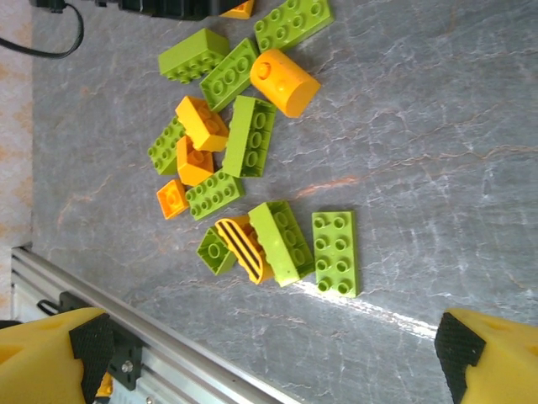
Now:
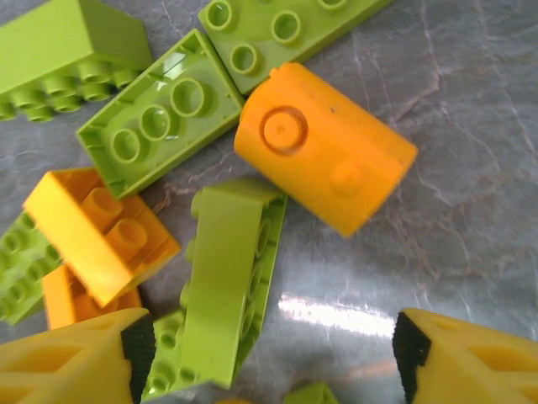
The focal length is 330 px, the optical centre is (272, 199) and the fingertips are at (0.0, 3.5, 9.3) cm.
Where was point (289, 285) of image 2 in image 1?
[275, 151]
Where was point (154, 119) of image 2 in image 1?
[229, 76]
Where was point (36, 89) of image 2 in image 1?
[186, 66]
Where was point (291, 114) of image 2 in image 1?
[266, 64]
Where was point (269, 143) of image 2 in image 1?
[259, 75]
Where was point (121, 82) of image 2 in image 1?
[217, 62]
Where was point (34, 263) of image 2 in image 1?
[173, 141]
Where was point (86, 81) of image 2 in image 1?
[203, 61]
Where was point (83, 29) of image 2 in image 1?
[205, 41]
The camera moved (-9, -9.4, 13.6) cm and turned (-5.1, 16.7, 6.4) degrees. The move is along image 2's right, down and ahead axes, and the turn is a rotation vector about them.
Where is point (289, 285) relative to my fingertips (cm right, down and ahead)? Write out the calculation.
Same point in image 1: (275, 151)
Lens distortion: small
With the camera's turn undone = (275, 151) rotated by (5.1, -16.7, -6.4) degrees = (168, 123)
Parallax in y = 123 − 285 = -162 px
Pixels from centre = 123 − 199 = -76 px
Depth = (focal length × move down − pixels from centre × move ahead) / parallax = (330 × (-9.4) − (-76) × 13.6) / (-162) = (-3102 − (-1033.6)) / (-162) = -2068.4 / (-162) = 12.8 cm
Right of the camera = (x − centre x) × depth / focal length = (289 − 272) × 12.8 / 330 = 0.7 cm
Down from the camera = (y − centre y) × depth / focal length = (285 − 199) × 12.8 / 330 = 3.3 cm
Offset = (right, down, depth) − fingertips = (0.7, 3.3, 12.8) − (0.0, 3.5, 9.3) = (0.7, -0.2, 3.5) cm
If I closed now, would that point be between the fingertips? no
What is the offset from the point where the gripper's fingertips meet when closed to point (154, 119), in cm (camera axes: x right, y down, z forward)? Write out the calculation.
Same point in image 1: (229, 76)
Lens distortion: small
With the camera's turn undone = (229, 76) rotated by (5.1, -16.7, -6.4) degrees = (102, 40)
Parallax in y = 40 − 119 = -79 px
Pixels from centre = 40 − 199 = -159 px
Depth = (focal length × move down − pixels from centre × move ahead) / parallax = (330 × (-9.4) − (-159) × 13.6) / (-79) = (-3102 − (-2162.4)) / (-79) = -939.6 / (-79) = 11.9 cm
Right of the camera = (x − centre x) × depth / focal length = (154 − 272) × 11.9 / 330 = -4.3 cm
Down from the camera = (y − centre y) × depth / focal length = (119 − 199) × 11.9 / 330 = -2.9 cm
Offset = (right, down, depth) − fingertips = (-4.3, -2.9, 11.9) − (0.0, 3.5, 9.3) = (-4.3, -6.4, 2.6) cm
If I closed now, would that point be between the fingertips? no
